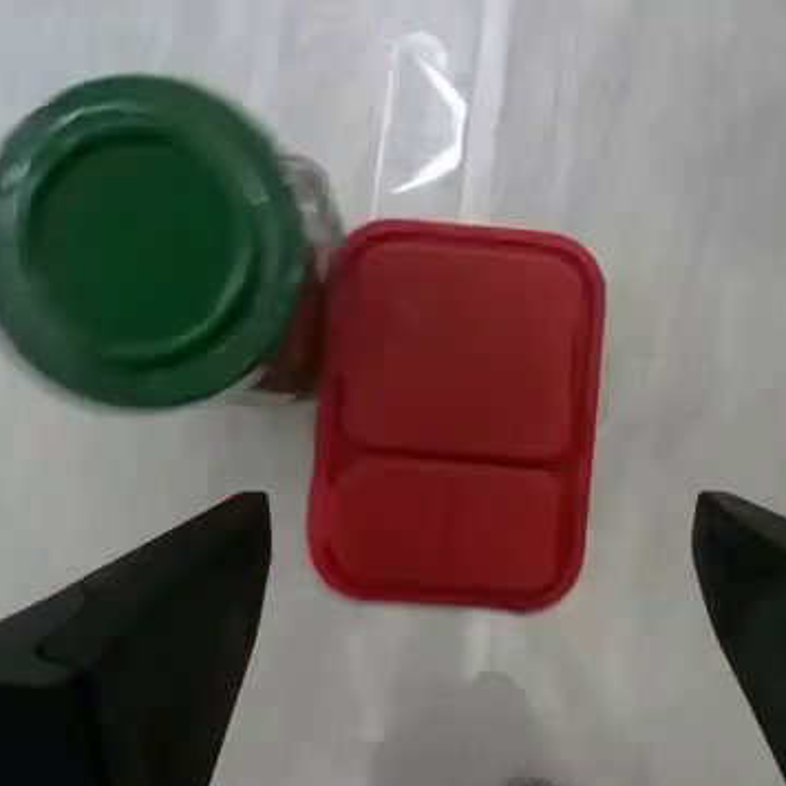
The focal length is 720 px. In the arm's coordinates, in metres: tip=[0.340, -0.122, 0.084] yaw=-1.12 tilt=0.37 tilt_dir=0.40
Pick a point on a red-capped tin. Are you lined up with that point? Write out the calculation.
Red-capped tin: pixel (458, 413)
Spot straight below the gripper: (483, 518)
Error right in the image ≈ -0.005 m
Error up in the image ≈ 0.018 m
Image right, in the arm's axes = (cos(yaw), sin(yaw)) = (cos(-1.12), sin(-1.12)) = (0.436, -0.900)
Image up, in the arm's axes = (-sin(yaw), cos(yaw)) = (0.900, 0.436)
Move = error right * image right + error up * image up = -0.005 * (0.436, -0.900) + 0.018 * (0.900, 0.436) = (0.014, 0.012) m
Goal = tip + move = (0.340, -0.122) + (0.014, 0.012) = (0.354, -0.110) m
Length of the move = sqrt(0.014^2 + 0.012^2) = 0.018 m
Lined up (within 0.02 m)? 0.018 < 0.02, so yes
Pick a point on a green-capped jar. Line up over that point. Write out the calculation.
Green-capped jar: pixel (144, 239)
Spot straight below the gripper: (483, 518)
Error right in the image ≈ -0.046 m
Error up in the image ≈ 0.040 m
Image right, in the arm's axes = (cos(yaw), sin(yaw)) = (cos(-1.12), sin(-1.12)) = (0.436, -0.900)
Image up, in the arm's axes = (-sin(yaw), cos(yaw)) = (0.900, 0.436)
Move = error right * image right + error up * image up = -0.046 * (0.436, -0.900) + 0.040 * (0.900, 0.436) = (0.016, 0.059) m
Goal = tip + move = (0.340, -0.122) + (0.016, 0.059) = (0.356, -0.063) m
Length of the move = sqrt(0.016^2 + 0.059^2) = 0.061 m
Lined up before the move (within 0.02 m)? 0.061 >= 0.02, so no
